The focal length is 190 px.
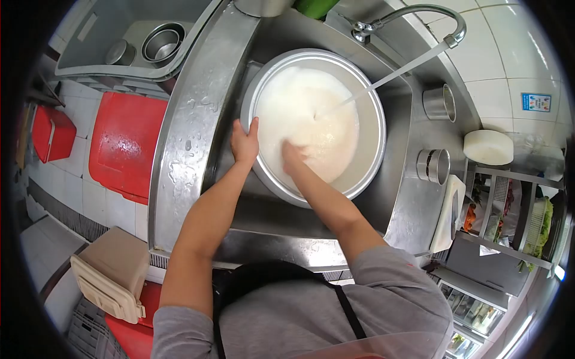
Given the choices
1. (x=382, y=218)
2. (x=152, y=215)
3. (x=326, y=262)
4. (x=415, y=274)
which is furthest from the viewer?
(x=382, y=218)

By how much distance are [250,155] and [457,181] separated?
0.98 meters

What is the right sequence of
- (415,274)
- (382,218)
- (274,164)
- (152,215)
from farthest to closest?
(382,218)
(274,164)
(152,215)
(415,274)

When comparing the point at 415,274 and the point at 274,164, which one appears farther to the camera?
the point at 274,164

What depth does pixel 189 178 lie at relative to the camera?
11.33 inches

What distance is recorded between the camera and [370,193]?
603mm

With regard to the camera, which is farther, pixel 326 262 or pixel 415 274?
pixel 326 262

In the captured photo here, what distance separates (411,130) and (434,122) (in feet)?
0.63

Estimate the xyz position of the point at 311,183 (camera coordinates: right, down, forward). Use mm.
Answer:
(33, 14, 404)

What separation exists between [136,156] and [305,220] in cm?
71.3

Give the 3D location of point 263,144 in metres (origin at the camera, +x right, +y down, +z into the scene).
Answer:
(-0.084, -0.083, 0.462)

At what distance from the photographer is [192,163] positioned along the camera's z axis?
0.948ft

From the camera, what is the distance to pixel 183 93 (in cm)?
26.2

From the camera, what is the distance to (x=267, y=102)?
0.45 meters

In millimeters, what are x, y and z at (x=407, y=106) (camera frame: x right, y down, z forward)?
(373, -239, 505)

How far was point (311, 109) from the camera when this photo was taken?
553 mm

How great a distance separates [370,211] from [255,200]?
42.7 cm

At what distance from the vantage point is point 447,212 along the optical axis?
2.213 ft

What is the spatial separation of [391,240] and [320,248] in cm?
28.0

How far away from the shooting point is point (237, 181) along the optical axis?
0.34m

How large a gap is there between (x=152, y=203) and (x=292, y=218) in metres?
0.56

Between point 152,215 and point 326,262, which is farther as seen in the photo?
point 326,262

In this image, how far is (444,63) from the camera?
34.8 centimetres
